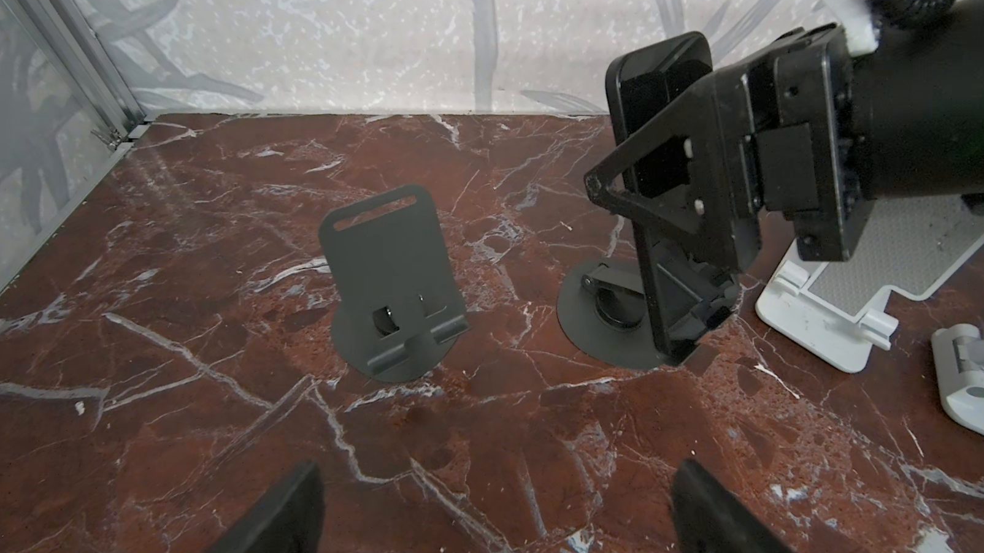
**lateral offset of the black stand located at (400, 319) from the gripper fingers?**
5.3 centimetres to the left

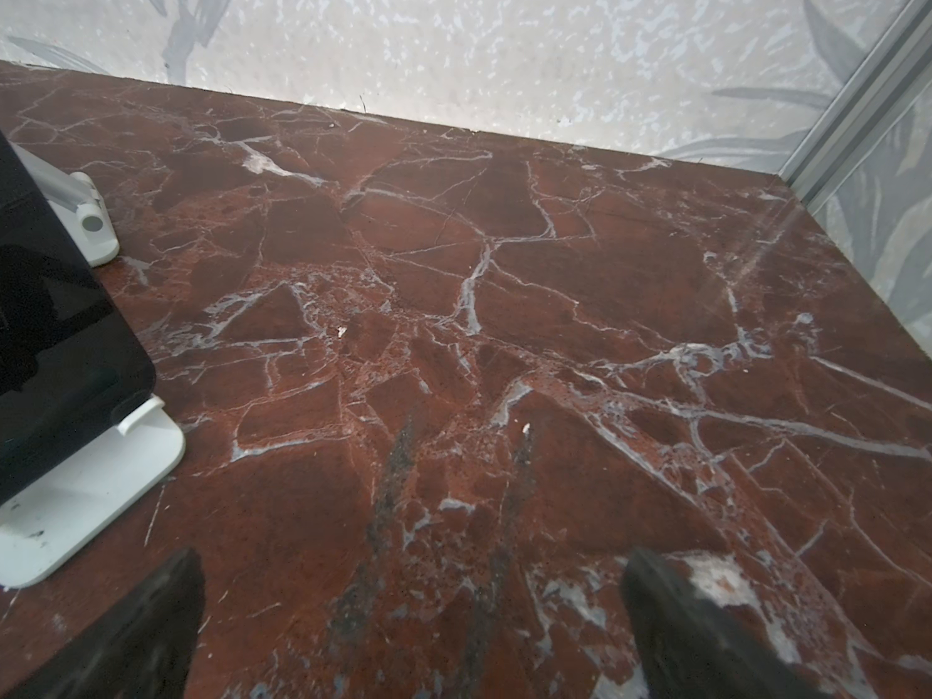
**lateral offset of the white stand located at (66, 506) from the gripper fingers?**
12.3 centimetres to the left

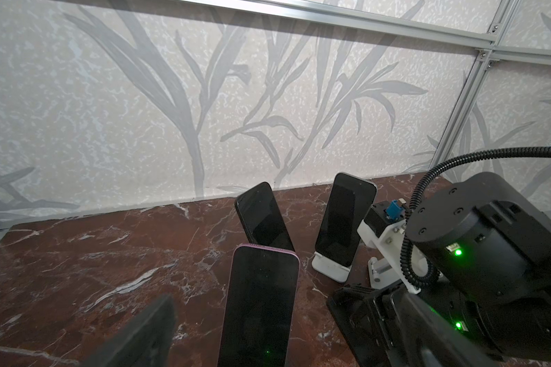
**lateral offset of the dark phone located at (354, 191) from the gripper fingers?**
11.1 centimetres to the right

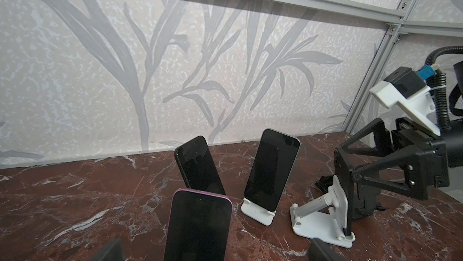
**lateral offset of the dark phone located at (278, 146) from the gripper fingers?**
11.8 centimetres to the right

